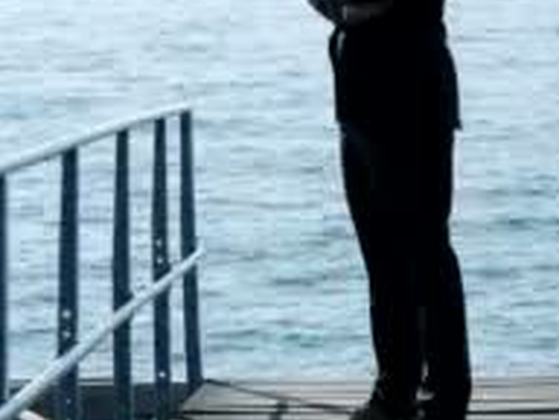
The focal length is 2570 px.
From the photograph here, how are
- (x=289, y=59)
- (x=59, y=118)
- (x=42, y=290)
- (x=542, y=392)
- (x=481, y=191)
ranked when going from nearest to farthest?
(x=542, y=392) → (x=42, y=290) → (x=481, y=191) → (x=59, y=118) → (x=289, y=59)

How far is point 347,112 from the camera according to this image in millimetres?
7091

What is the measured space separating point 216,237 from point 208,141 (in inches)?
513

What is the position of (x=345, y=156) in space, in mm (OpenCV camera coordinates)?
(184, -151, 7196)

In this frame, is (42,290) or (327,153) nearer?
(42,290)

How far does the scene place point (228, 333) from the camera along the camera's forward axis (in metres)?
23.2

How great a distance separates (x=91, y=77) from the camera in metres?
60.6

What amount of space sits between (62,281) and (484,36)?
7239cm

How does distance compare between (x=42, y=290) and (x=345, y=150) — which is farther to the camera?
(x=42, y=290)

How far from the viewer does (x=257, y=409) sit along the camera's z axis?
870cm

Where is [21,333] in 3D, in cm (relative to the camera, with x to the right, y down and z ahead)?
(-225, 108, 2258)

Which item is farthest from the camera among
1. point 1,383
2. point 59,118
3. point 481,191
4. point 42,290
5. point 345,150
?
point 59,118

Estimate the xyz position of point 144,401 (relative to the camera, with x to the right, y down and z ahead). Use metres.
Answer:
(-0.53, 0.75, 10.09)

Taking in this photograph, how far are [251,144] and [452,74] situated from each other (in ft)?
114

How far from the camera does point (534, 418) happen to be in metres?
8.35

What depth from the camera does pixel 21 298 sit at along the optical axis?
80.0 feet

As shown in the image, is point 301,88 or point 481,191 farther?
point 301,88

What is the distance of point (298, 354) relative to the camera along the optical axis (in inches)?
869

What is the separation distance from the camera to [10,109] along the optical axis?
51.2 metres

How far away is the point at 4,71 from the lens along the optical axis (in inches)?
2527

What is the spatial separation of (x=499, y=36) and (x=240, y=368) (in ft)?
191

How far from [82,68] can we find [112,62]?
2.20m

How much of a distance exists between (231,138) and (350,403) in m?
34.1
